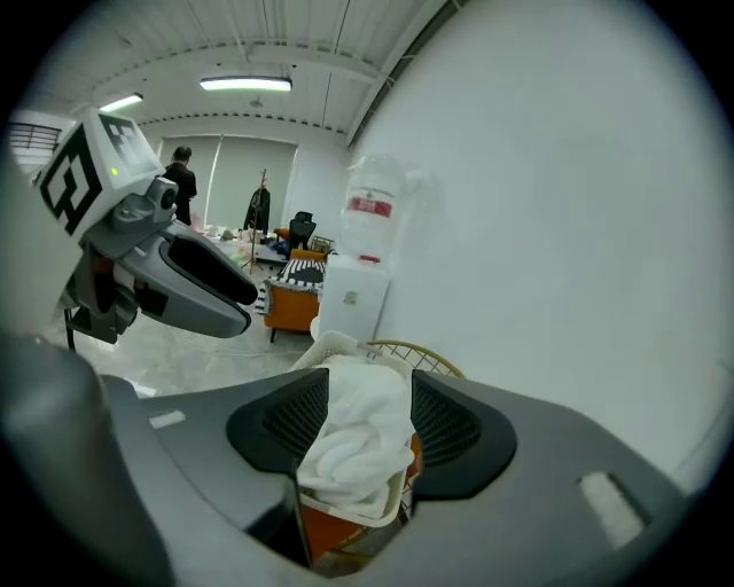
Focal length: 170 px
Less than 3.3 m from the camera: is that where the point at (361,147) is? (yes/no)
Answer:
yes
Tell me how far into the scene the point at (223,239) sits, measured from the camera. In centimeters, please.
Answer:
~282.9 cm
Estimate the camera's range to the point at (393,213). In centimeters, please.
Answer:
~72.4 cm
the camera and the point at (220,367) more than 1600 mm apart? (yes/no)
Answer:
no
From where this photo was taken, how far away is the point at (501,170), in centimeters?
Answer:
~31.3 cm
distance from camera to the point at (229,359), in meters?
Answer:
~0.984 m
